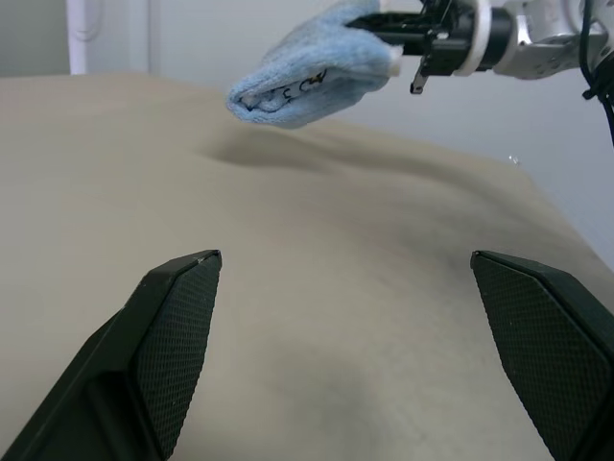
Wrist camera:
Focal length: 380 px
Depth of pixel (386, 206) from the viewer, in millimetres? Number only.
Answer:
350
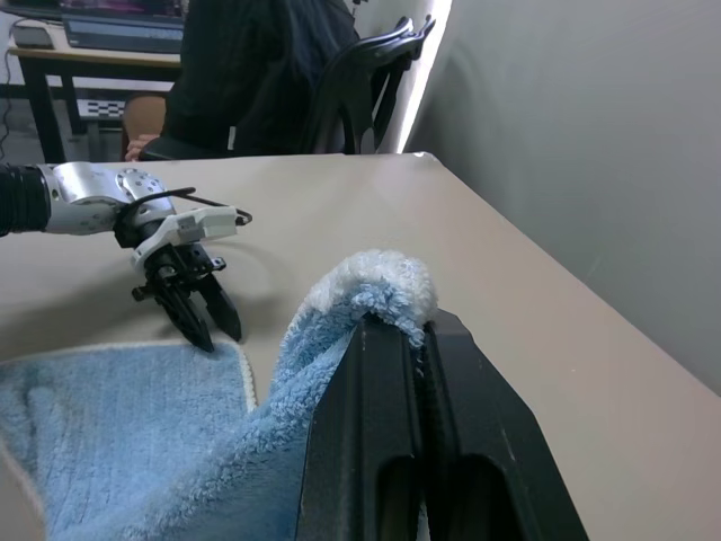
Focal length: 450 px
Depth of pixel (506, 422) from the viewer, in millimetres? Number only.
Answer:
64
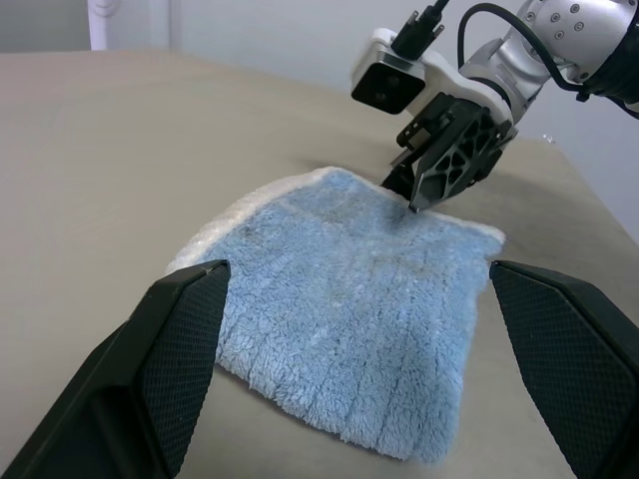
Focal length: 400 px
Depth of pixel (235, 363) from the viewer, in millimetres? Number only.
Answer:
137
